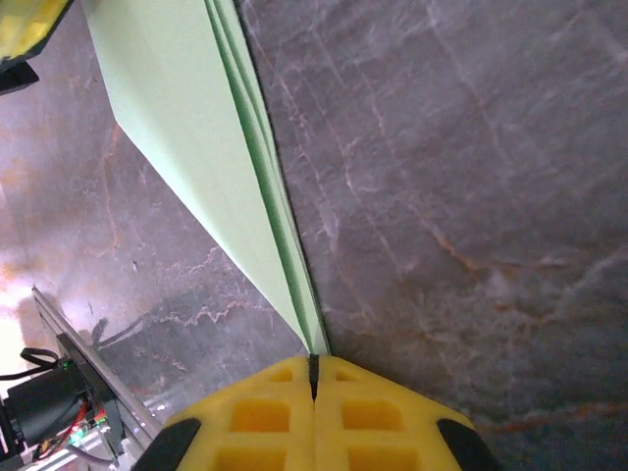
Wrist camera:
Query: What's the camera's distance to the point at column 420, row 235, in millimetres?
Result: Its depth is about 67 millimetres.
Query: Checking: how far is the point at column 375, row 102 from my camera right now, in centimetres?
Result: Its depth is about 6.6 centimetres.
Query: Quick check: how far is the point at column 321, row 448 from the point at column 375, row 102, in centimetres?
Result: Somewhere around 5.6 centimetres.
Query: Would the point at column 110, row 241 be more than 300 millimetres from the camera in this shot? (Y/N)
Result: N
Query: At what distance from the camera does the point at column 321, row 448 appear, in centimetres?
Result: That's 5.7 centimetres.
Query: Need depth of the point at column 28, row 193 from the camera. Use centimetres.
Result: Maybe 37.8 centimetres.
